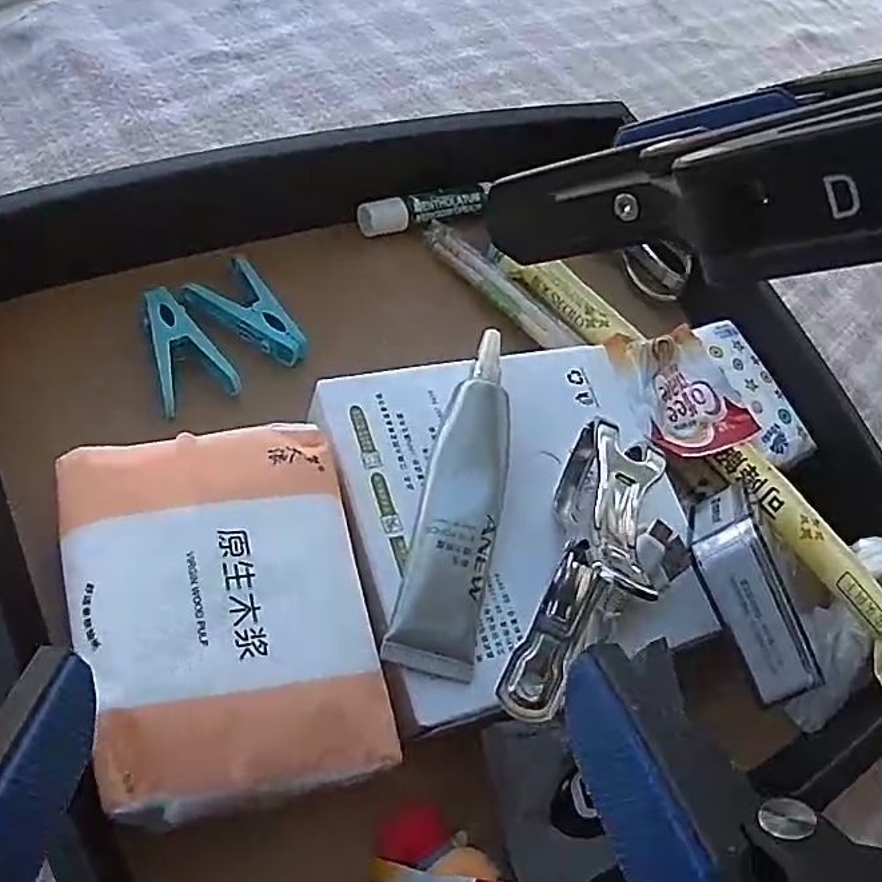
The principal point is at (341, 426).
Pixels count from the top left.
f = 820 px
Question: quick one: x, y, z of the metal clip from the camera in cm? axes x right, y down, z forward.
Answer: 7.2, 4.0, 23.1

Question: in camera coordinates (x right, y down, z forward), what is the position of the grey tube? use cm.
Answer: 3.6, 2.5, 24.6

